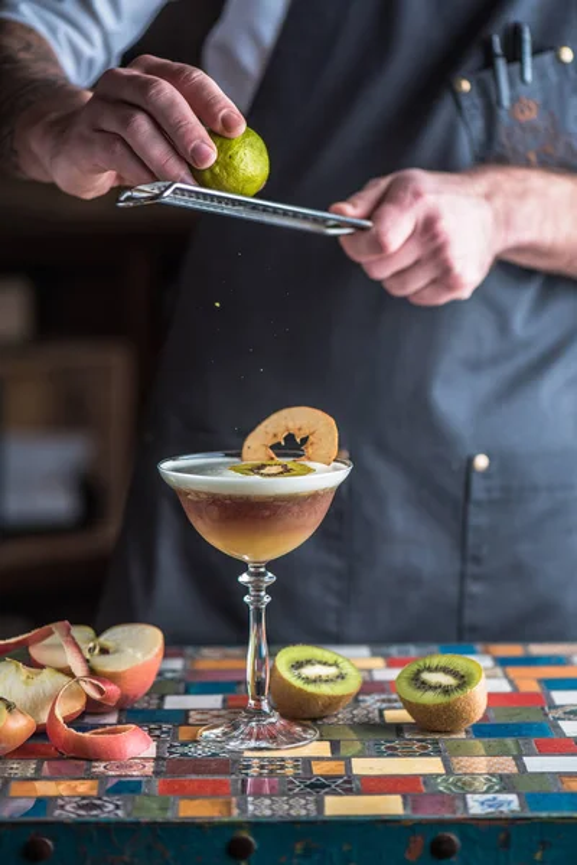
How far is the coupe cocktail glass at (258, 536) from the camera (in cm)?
88.1
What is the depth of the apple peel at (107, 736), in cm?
83.2
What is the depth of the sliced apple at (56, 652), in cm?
94.7
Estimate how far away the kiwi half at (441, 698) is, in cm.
88.1
